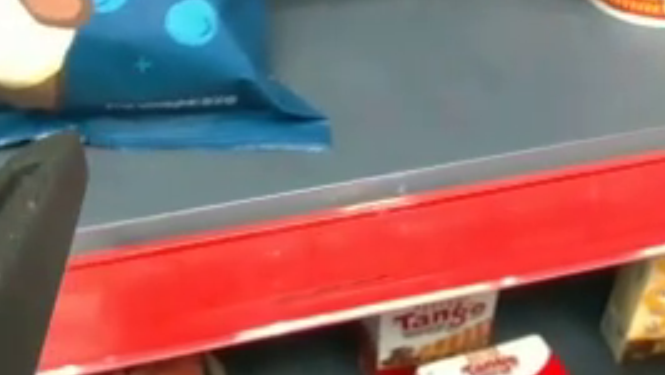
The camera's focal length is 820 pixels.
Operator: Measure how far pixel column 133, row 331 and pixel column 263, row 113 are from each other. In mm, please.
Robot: Around 94 millimeters, point to point.
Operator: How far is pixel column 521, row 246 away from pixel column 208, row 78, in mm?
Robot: approx 131 millimeters
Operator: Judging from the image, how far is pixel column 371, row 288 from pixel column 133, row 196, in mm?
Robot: approx 91 millimeters
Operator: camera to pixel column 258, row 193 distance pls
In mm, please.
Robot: That's 294 millimeters.
